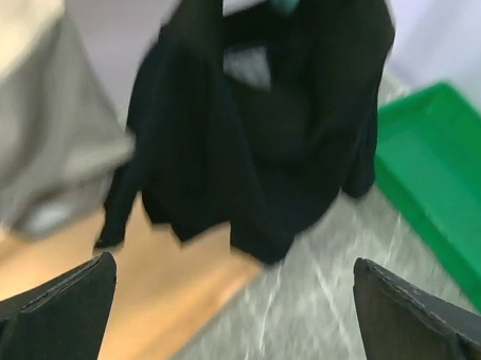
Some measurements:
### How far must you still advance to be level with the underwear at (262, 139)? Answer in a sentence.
Along the tool axis, the underwear at (262, 139) sits beyond the tool tip by 133 mm.

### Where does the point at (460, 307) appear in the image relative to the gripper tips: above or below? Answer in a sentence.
In the image, the point at (460, 307) is below the gripper tips.

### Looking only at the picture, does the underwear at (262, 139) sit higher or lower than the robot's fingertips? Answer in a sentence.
In the picture, the underwear at (262, 139) appears higher than the robot's fingertips.

